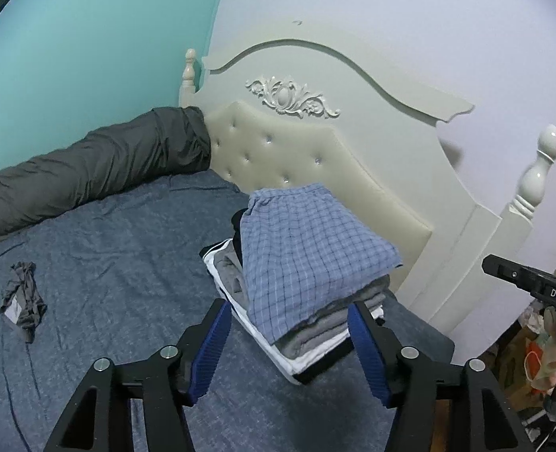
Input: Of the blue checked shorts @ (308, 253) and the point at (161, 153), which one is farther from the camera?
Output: point at (161, 153)
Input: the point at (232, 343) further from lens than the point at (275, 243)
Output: Yep.
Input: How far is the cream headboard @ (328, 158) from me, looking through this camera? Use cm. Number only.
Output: 61.9
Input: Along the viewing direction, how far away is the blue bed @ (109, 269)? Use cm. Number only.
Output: 54.8
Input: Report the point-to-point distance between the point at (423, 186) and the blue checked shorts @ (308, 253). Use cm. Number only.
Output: 33.3
